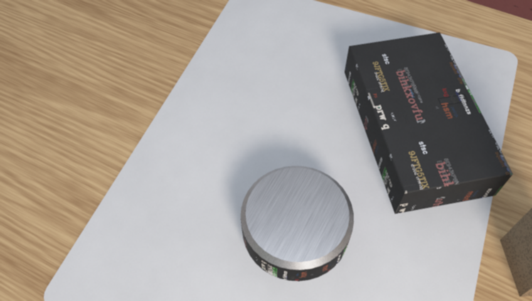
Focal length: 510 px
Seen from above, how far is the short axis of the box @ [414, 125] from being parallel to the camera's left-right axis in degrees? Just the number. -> 9
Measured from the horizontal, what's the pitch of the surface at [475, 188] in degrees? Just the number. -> 90
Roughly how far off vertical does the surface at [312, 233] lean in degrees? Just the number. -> 90
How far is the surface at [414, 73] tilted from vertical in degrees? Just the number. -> 90
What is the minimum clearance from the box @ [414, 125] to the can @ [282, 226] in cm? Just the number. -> 4
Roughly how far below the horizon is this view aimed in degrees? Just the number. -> 58
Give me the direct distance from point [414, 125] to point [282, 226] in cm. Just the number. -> 14
